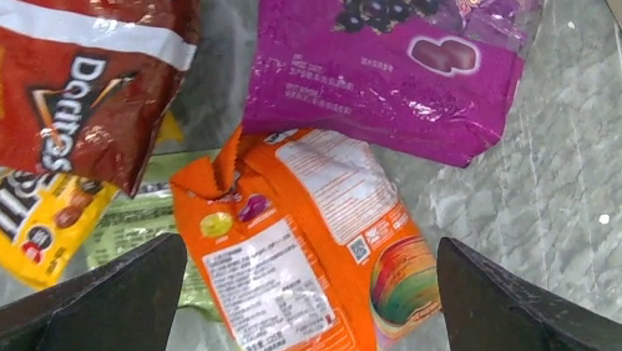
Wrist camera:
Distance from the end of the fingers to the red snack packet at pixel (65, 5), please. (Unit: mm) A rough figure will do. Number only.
184
